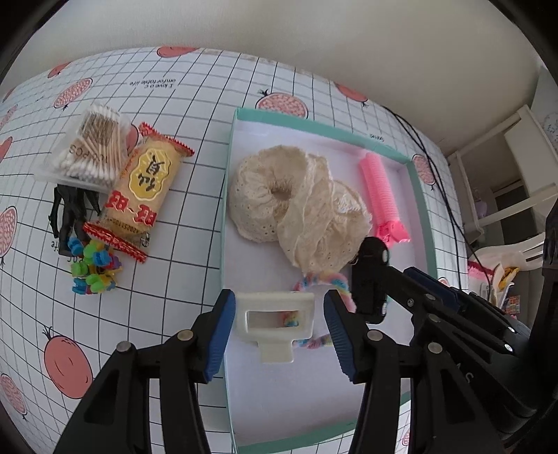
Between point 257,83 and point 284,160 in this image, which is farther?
point 257,83

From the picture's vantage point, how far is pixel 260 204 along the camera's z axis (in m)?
0.152

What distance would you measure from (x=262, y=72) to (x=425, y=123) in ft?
1.251

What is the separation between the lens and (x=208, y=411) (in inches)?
4.94

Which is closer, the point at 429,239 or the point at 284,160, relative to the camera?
the point at 284,160

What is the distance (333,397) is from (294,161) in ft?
0.702

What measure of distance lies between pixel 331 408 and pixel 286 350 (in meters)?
0.102

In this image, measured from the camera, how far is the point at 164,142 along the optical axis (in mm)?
141

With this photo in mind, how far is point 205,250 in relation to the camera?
0.159 meters

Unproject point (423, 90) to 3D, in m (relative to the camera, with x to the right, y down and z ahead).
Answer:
(0.292, -0.300, 0.276)

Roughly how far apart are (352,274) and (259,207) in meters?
0.095

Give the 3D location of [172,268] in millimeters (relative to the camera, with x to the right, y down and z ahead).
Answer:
(-81, 21, 148)

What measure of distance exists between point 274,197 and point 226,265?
0.206 feet

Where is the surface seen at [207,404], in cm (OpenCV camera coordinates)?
(-5.7, 13.2, 12.7)

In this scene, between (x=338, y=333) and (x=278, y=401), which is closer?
(x=338, y=333)

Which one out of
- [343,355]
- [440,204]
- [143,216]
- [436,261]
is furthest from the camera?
[440,204]

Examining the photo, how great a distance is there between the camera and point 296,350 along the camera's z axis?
15.8 cm

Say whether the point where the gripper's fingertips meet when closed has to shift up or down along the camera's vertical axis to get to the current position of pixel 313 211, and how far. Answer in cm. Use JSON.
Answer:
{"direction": "up", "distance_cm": 5.4}

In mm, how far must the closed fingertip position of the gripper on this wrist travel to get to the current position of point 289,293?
7

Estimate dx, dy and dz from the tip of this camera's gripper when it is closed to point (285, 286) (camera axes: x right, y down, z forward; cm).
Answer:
(0.6, 0.2, 3.7)

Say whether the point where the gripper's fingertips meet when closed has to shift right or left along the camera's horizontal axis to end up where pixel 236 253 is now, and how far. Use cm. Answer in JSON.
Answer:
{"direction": "left", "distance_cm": 3.2}

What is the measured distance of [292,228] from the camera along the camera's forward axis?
0.143 metres

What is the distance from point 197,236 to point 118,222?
64 mm

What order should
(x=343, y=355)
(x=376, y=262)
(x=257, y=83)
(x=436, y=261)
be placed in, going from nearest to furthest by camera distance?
(x=343, y=355) < (x=376, y=262) < (x=436, y=261) < (x=257, y=83)

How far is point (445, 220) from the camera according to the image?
0.277m

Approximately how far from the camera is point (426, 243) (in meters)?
0.212

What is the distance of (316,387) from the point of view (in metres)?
0.155
